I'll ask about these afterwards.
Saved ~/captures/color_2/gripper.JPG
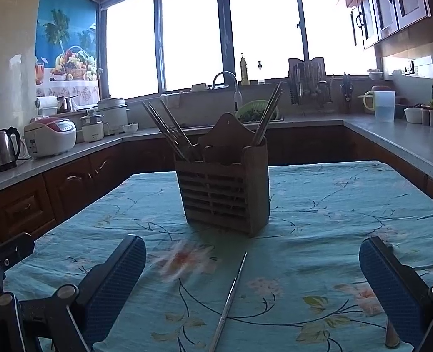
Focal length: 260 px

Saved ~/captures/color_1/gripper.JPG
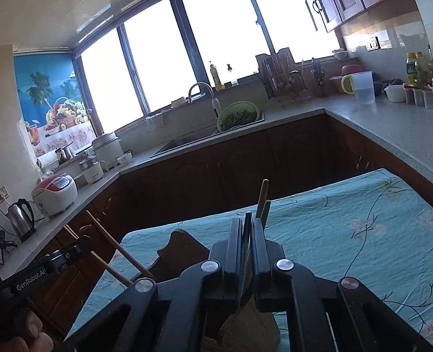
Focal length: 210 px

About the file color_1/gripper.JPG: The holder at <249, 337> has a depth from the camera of 15 centimeters.
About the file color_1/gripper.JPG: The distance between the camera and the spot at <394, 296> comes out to 18 centimeters.
